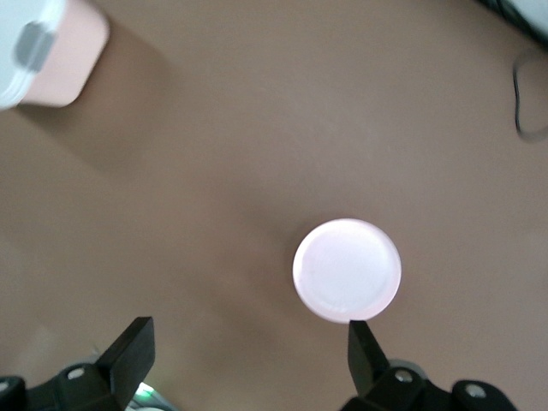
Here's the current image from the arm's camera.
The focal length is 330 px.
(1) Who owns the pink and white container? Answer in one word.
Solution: Unknown
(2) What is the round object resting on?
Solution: A brown surface
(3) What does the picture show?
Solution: A pale round object lies on a brown surface between black gripper fingers, with a pink and white container in one corner and a dark cable in another.
(4) Compare the depth of the spot at [443, 348] and the box @ [34, 43]. Which is farther?
Solution: the spot at [443, 348]
